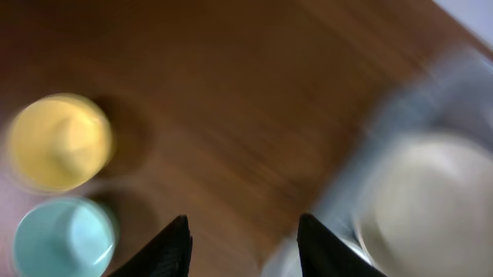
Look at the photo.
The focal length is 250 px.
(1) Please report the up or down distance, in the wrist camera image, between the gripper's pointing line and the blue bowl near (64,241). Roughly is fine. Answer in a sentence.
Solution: Jog 212mm down.
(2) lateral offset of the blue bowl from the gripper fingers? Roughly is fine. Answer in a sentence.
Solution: I'd say 259mm to the left.
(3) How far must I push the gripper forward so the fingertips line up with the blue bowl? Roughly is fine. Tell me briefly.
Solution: The blue bowl: 179mm.
